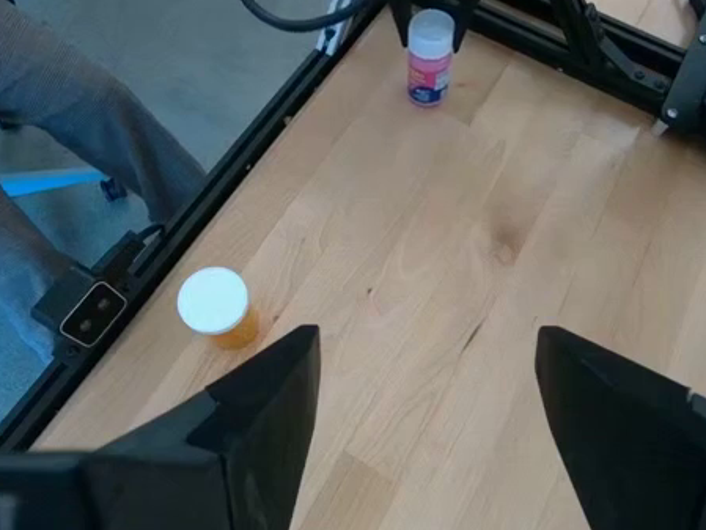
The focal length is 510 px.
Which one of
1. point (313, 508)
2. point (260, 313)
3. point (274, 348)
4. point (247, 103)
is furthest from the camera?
point (247, 103)

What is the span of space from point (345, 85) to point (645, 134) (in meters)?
0.293

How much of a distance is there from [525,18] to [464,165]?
0.189m

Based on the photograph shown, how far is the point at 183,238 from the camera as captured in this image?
425 mm

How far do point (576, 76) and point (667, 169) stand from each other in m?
0.127

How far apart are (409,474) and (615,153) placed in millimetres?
344

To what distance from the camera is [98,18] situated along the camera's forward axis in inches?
61.69

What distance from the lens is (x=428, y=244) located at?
1.404 ft

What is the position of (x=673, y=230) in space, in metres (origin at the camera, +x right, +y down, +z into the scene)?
(0.284, -0.031, 0.433)

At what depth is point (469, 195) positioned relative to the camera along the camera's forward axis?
1.465 feet

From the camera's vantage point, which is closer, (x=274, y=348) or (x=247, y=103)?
(x=274, y=348)

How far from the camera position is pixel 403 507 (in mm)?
349

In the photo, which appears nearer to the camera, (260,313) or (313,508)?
(313,508)

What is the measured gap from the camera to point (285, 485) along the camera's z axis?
0.278ft

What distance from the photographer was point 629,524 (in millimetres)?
70

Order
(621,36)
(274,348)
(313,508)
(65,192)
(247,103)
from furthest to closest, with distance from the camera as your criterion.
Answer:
1. (247,103)
2. (65,192)
3. (621,36)
4. (313,508)
5. (274,348)

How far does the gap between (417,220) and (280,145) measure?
14.4 cm

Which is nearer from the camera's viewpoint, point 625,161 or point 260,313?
point 260,313

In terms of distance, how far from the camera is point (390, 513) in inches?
13.67

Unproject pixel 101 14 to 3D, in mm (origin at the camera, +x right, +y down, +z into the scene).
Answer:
(-761, -759, 1573)

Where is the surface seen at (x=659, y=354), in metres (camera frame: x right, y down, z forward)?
(0.246, 0.072, 0.391)

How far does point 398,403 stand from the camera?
37.7 cm

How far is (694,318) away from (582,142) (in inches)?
7.29
